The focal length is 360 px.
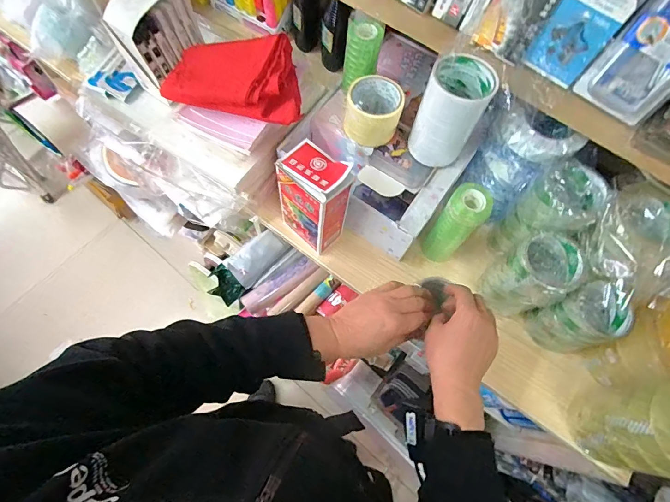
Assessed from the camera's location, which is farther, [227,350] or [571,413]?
[571,413]

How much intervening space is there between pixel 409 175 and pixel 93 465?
0.56 metres

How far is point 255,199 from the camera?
2.124 feet

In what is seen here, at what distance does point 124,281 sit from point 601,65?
194.8 cm

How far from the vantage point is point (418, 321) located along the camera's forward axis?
0.51 metres

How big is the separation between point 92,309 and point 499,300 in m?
1.83

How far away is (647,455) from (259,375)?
0.50m

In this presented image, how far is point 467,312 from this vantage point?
0.48 m

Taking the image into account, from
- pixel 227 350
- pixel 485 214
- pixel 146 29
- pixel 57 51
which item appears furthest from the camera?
pixel 57 51

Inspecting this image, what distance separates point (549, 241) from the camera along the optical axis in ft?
1.73

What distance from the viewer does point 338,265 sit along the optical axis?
0.66 metres

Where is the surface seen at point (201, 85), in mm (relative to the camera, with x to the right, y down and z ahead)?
(-204, -253, 549)

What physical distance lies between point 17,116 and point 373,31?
4.078ft

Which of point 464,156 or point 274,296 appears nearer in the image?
point 464,156

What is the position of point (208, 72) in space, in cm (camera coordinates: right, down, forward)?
(-19.8, -27.8, 56.0)

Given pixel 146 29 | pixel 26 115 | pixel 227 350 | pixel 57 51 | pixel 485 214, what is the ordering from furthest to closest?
pixel 26 115
pixel 57 51
pixel 146 29
pixel 485 214
pixel 227 350

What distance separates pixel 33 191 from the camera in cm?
169.5

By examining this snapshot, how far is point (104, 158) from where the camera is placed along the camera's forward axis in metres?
1.13

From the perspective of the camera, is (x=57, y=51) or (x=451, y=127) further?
(x=57, y=51)

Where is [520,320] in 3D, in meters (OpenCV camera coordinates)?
(0.309, 0.116, 0.615)

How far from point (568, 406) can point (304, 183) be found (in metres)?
0.53

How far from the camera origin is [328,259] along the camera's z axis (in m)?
0.66

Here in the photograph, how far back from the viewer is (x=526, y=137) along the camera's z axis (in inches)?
21.67
